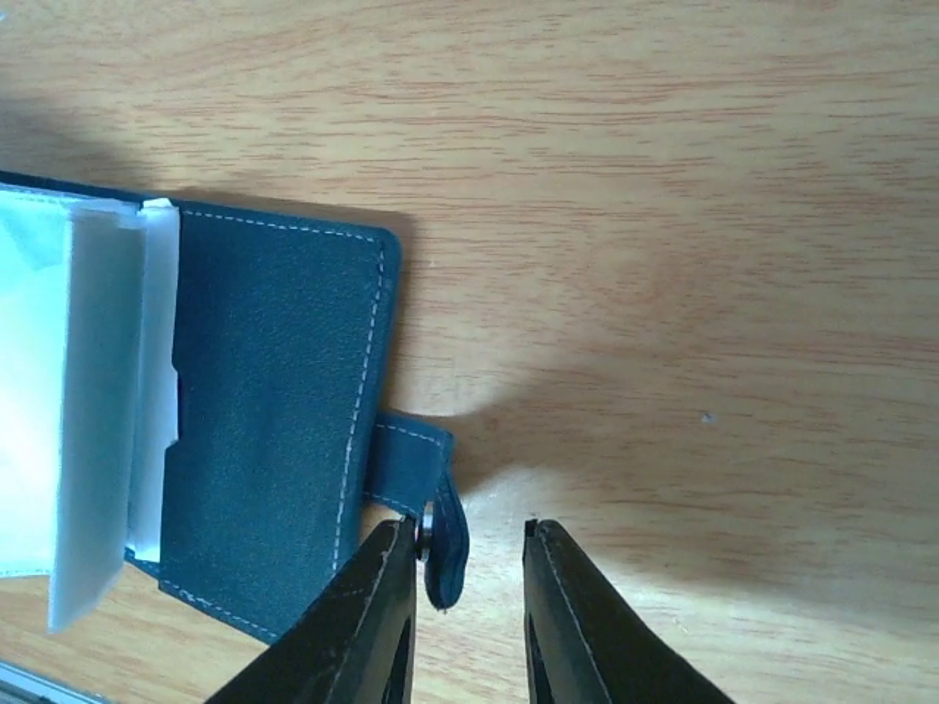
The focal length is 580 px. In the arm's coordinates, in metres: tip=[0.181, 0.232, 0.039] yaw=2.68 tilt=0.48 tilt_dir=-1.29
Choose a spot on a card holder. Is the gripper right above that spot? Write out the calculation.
Card holder: pixel (285, 297)
Where the gripper would land: (518, 489)
Gap right in the picture ≈ -0.053 m
Gap up in the picture ≈ 0.042 m
Picture right, in the arm's axes = (cos(yaw), sin(yaw)) = (cos(2.68), sin(2.68)) = (-0.895, 0.445)
Picture up, in the arm's axes = (-sin(yaw), cos(yaw)) = (-0.445, -0.895)
Move = gap right × picture right + gap up × picture up = -0.053 × (-0.895, 0.445) + 0.042 × (-0.445, -0.895) = (0.029, -0.061) m
Goal = tip + move = (0.181, 0.232) + (0.029, -0.061) = (0.210, 0.171) m
Distance to move = √(0.029² + (-0.061)²) = 0.068 m
Lined up (within 0.02 m)? 0.068 ≥ 0.02, so no
